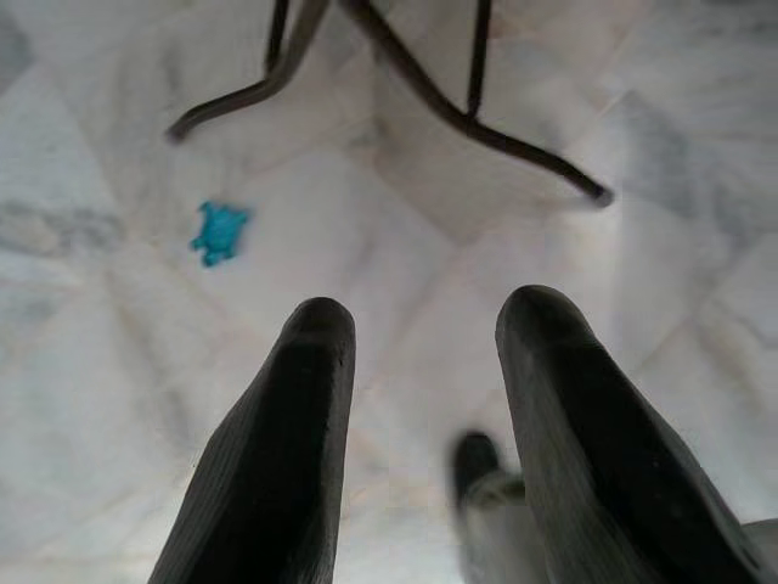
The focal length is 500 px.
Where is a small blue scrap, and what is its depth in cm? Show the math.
Pixel: (223, 222)
Opposite edges: (207, 267), (227, 204)
Apparent size = √((227 - 207)² + (267 - 204)²) = 66 px
Actual size ≈ 9.6 cm
Depth = focal length · actual size / apparent size = 500 · 9.6 / 66 = 72.7 cm
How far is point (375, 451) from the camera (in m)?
0.658
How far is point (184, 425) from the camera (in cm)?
68.2
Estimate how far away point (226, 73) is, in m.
0.785
